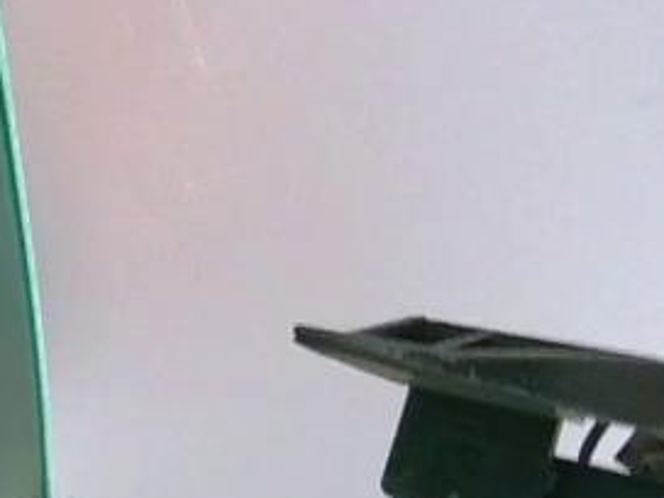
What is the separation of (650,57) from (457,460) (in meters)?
0.393

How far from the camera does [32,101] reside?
664mm

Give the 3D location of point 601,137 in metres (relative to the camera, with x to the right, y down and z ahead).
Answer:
(0.150, -0.062, 0.685)

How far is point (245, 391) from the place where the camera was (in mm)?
715

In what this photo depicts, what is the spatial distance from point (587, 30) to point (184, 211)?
9.91 inches

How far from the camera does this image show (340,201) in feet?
2.257

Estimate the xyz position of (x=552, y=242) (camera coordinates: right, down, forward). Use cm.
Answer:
(12.8, -0.1, 69.9)

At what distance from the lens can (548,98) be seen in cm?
67.9

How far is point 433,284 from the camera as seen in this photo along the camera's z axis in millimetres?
702

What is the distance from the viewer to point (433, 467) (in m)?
0.351

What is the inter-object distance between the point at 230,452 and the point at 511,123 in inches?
10.80

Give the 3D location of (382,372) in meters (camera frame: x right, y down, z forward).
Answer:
(0.013, 0.036, 0.315)

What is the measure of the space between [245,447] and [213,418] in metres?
0.030

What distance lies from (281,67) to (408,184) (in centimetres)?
10.6

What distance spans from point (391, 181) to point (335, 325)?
0.320 ft

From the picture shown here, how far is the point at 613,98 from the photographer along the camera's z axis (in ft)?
2.232

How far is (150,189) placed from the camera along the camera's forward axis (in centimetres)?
68.1

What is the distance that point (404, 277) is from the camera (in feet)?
2.298

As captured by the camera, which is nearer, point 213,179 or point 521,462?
point 521,462
